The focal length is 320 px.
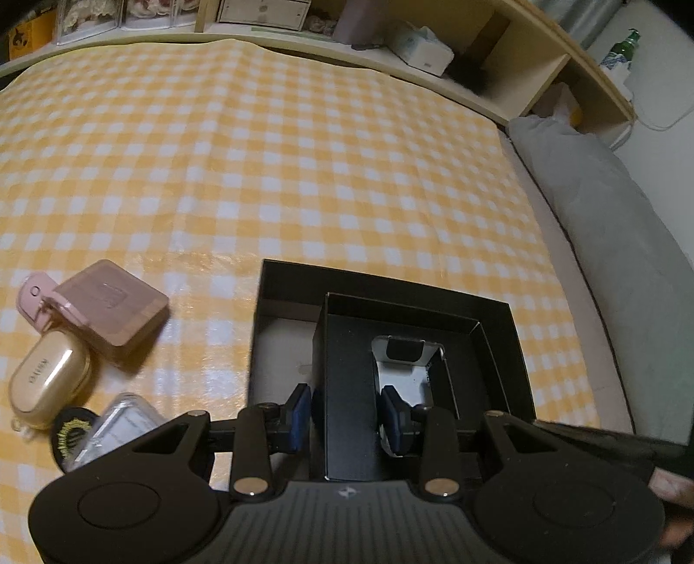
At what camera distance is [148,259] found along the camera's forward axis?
22.5cm

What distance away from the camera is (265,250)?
266 millimetres

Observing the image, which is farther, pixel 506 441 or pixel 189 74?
pixel 189 74

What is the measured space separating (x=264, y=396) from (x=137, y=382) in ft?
0.304

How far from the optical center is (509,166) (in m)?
0.504

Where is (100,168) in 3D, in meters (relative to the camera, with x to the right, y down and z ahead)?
(-0.248, -0.148, 0.229)

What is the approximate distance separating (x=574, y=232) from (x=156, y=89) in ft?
2.298

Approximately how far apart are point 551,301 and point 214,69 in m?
0.576

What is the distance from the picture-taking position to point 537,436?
7.7 centimetres

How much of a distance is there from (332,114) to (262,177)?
169 mm

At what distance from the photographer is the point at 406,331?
6.95 inches

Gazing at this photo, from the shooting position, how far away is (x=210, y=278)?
0.239m

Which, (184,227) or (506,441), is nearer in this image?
(506,441)

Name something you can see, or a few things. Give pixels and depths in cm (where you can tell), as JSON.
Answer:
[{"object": "grey pillow", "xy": [607, 208], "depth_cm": 42.1}, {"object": "smaller black box", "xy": [347, 373], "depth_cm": 14.9}, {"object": "green bottle", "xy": [623, 48]}, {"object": "clear plastic case", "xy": [117, 425]}, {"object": "gold case", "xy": [50, 382]}, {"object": "large black open box", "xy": [278, 282], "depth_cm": 20.9}]

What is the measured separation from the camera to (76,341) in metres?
0.152

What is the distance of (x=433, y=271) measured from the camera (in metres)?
0.322

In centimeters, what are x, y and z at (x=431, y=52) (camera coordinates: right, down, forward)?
(17.8, -55.1, 49.0)

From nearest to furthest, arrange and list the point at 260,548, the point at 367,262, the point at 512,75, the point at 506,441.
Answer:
the point at 260,548
the point at 506,441
the point at 367,262
the point at 512,75
